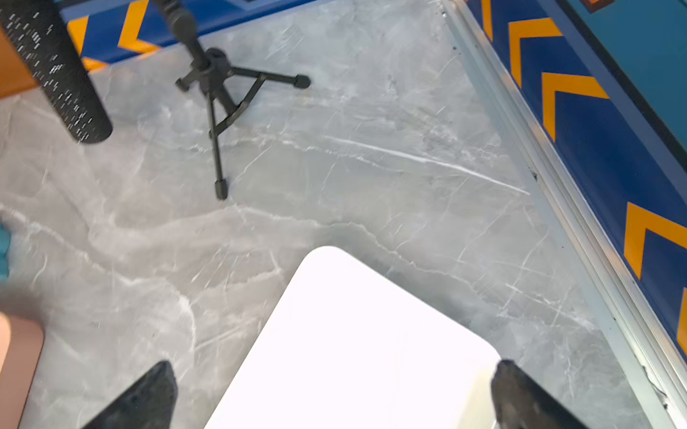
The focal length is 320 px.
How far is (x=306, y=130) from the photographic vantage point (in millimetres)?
383

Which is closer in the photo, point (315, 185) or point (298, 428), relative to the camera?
point (298, 428)

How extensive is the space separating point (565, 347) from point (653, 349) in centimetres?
10.2

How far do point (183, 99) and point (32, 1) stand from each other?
197 mm

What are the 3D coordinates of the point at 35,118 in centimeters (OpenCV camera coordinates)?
(-41.9, -12.1, 41.5)

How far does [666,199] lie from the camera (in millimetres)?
296

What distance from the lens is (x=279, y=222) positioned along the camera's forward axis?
0.350 meters

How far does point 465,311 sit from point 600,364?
0.386 ft

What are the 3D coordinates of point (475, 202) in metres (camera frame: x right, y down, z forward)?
(0.139, -0.013, 0.342)

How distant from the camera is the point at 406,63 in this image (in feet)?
1.324

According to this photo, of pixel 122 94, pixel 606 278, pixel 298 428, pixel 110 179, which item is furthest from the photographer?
pixel 122 94

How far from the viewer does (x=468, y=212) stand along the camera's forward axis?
340 mm

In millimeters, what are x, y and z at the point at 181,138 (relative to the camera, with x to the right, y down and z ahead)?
(-204, -90, 390)

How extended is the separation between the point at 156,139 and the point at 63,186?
0.122 m

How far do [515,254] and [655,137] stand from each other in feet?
0.489

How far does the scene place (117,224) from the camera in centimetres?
36.0

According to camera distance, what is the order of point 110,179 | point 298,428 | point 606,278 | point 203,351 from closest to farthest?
point 298,428, point 203,351, point 606,278, point 110,179

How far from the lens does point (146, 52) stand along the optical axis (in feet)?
1.520

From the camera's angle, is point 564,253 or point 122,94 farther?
point 122,94

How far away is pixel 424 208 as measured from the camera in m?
0.345

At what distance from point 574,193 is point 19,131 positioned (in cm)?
71.2

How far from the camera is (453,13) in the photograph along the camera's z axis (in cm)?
43.9

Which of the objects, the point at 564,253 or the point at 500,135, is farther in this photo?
the point at 500,135
